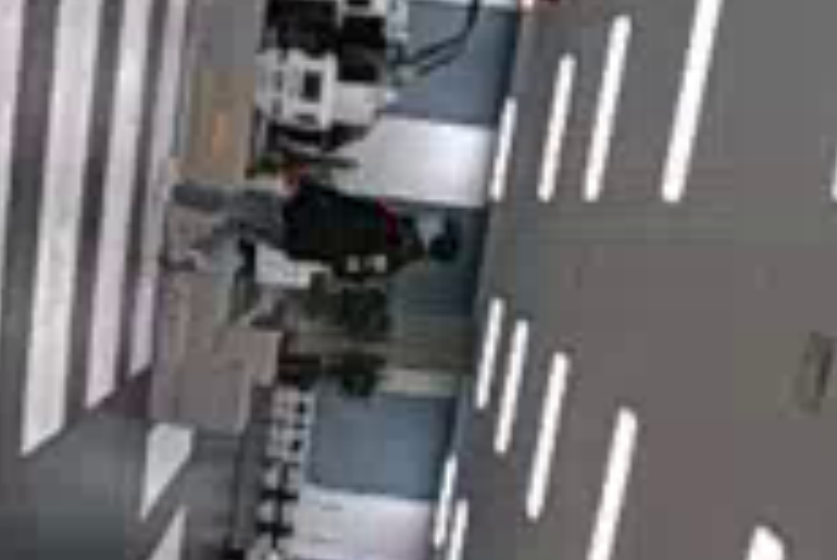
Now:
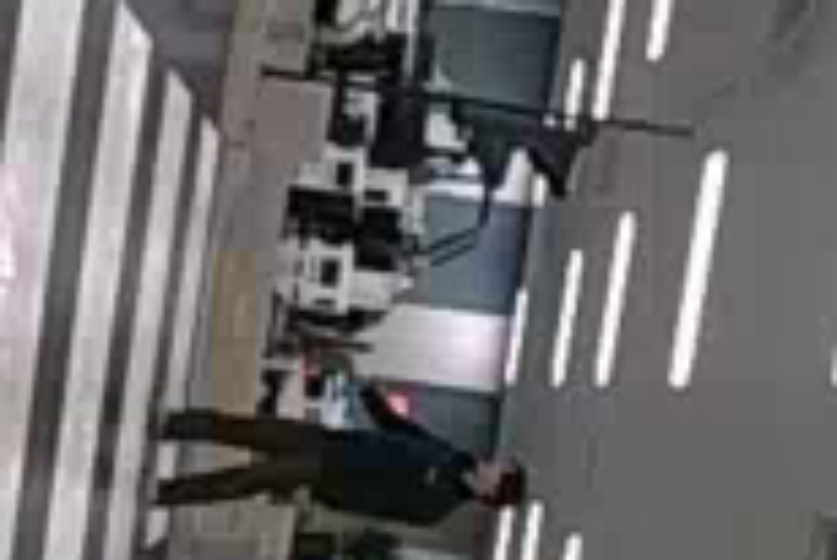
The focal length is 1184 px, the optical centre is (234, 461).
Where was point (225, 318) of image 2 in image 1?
[203, 138]
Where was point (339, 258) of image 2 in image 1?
[321, 70]
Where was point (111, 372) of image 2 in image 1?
[87, 199]
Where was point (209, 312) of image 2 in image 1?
[187, 133]
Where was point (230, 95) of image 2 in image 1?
out of view
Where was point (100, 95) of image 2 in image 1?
out of view
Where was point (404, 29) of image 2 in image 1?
out of view
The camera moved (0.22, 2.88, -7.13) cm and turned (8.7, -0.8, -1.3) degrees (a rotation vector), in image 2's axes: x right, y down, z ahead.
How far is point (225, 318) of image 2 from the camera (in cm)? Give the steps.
Match in image 1: (203, 138)
Lens distortion: small
With the camera's turn undone = (203, 138) rotated by (-8.7, 0.8, 1.3) degrees = (225, 324)
Disparity in y = 324 - 318 = 6 px, too small to triangulate
Depth by eye ≈ 731.4 cm
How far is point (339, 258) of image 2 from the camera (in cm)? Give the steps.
Match in image 1: (321, 70)
Lens distortion: small
With the camera's turn undone = (321, 70) rotated by (-8.7, 0.8, 1.3) degrees = (341, 263)
Disparity in y = 263 - 258 = 5 px, too small to triangulate
Depth by eye ≈ 939.9 cm
